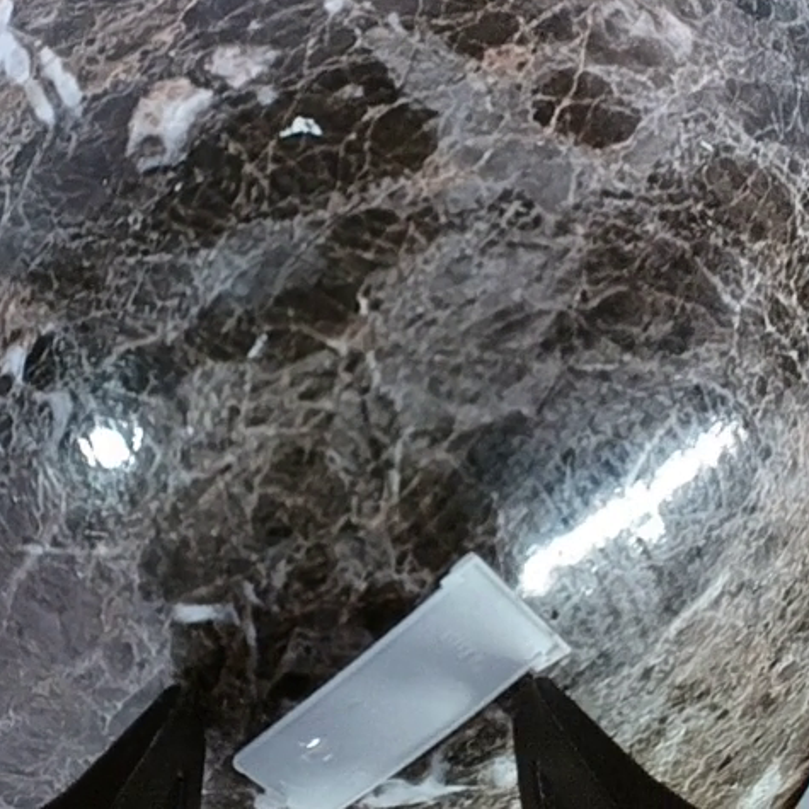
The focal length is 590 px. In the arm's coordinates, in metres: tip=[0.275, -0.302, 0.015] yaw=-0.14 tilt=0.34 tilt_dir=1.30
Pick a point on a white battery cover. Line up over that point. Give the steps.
White battery cover: pixel (401, 699)
Where the gripper would land: (359, 705)
Gap right in the image ≈ 0.007 m
Gap up in the image ≈ 0.001 m
Image right, in the arm's axes = (cos(yaw), sin(yaw)) = (cos(-0.14), sin(-0.14)) = (0.990, -0.140)
Image up, in the arm's axes = (-sin(yaw), cos(yaw)) = (0.140, 0.990)
Move = gap right × image right + gap up × image up = 0.007 × (0.990, -0.140) + 0.001 × (0.140, 0.990) = (0.007, 0.000) m
New position = tip + move = (0.275, -0.302) + (0.007, 0.000) = (0.282, -0.302) m
Distance to move = √(0.007² + 0.000²) = 0.007 m
Lined up to begin with (within 0.02 m)? 0.007 < 0.02, so yes
